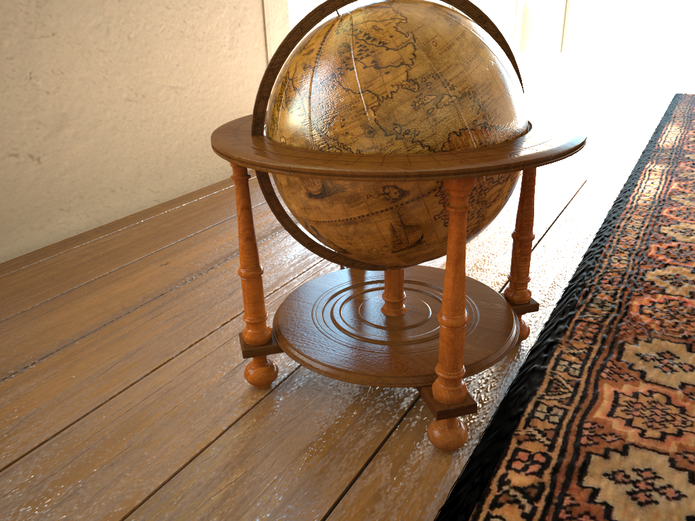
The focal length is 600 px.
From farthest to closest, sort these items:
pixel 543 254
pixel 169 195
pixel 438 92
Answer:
1. pixel 169 195
2. pixel 543 254
3. pixel 438 92

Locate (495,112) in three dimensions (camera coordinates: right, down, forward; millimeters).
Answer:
(436, -474, 1779)

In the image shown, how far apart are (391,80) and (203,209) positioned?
120 inches

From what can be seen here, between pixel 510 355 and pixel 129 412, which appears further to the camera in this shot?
pixel 510 355

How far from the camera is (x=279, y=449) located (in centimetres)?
204

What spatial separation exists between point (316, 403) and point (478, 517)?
0.77 meters

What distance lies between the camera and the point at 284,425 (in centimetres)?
216

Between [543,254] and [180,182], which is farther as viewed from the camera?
[180,182]

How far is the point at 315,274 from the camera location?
3360 millimetres

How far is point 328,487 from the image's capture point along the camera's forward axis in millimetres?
1877

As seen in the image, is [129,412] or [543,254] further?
[543,254]

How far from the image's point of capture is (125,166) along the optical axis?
430 cm

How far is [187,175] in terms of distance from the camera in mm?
4845

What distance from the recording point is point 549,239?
373 centimetres

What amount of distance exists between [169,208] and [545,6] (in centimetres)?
1384

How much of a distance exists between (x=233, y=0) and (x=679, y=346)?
13.8 feet

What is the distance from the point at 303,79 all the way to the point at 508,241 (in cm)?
225

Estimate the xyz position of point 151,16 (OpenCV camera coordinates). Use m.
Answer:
(-1.39, -1.81, 4.26)

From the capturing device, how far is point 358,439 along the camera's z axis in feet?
6.82

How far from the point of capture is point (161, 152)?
4.56 metres

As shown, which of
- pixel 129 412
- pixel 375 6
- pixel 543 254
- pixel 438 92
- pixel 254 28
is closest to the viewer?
pixel 438 92

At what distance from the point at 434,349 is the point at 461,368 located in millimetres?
272

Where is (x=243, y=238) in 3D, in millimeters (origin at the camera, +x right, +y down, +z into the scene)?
(-367, -120, 2121)
